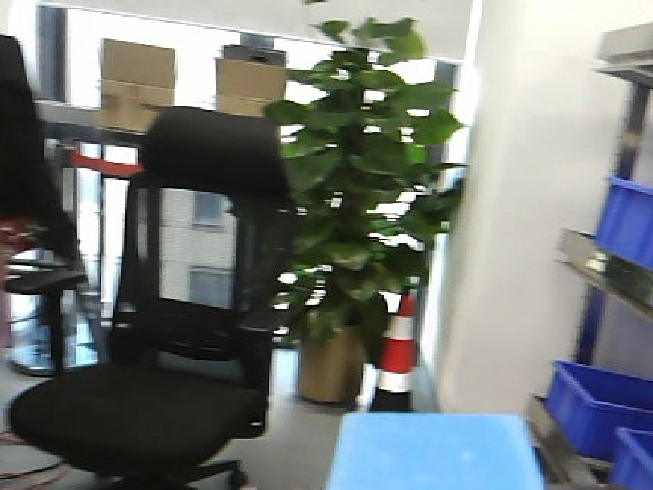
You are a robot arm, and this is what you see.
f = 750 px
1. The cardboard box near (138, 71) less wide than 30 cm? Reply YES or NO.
YES
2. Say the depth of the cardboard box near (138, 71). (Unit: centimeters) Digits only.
245.1
